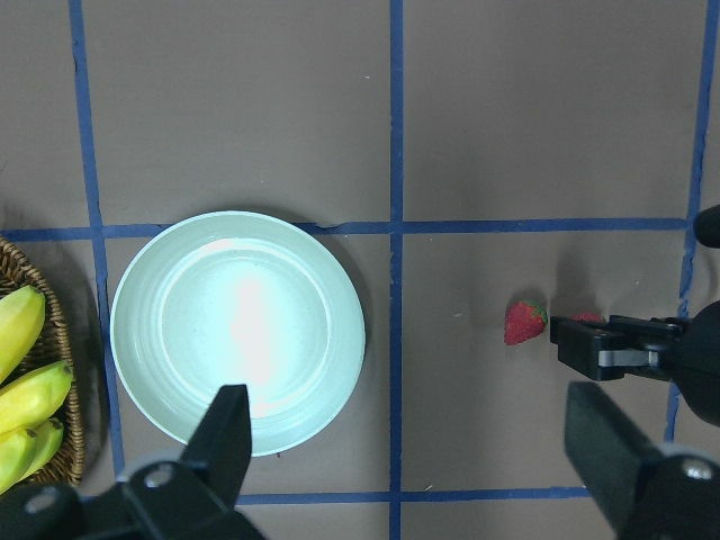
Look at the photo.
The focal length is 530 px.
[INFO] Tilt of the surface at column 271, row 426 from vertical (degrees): 61
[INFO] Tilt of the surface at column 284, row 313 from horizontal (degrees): 1
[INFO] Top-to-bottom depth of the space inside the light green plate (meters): 0.019
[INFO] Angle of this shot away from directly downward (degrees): 11
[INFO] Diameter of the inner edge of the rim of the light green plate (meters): 0.183
